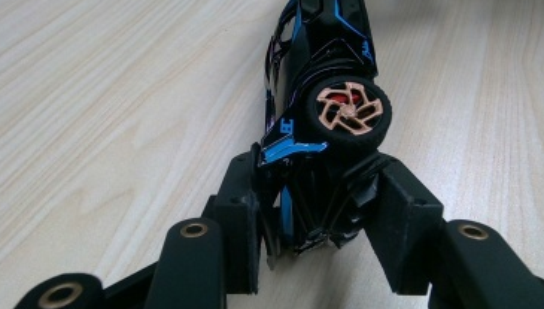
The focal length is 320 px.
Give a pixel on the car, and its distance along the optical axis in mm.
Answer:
(319,58), 83 mm

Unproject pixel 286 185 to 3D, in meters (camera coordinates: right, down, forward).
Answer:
(0.004, 0.008, 0.083)

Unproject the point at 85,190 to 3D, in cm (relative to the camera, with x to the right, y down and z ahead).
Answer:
(-8.4, 1.6, 14.8)

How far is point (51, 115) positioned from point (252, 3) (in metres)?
0.14

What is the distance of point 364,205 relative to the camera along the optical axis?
7.8 cm

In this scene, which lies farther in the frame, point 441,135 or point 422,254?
point 441,135

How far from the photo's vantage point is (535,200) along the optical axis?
0.13 meters

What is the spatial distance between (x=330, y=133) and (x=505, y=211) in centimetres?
10.9

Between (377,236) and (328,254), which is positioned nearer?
(377,236)

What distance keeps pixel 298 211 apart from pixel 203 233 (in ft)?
0.09

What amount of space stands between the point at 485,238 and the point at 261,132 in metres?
0.11

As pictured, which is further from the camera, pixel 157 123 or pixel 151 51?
pixel 151 51

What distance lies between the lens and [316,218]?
3.19 inches

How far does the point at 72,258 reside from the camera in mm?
132

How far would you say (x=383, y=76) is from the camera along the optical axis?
175mm

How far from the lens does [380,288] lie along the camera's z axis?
0.385ft

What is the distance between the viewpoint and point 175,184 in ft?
0.48

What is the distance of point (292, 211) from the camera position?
85mm

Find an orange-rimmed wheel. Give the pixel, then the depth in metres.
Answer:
(346, 111), 0.068 metres
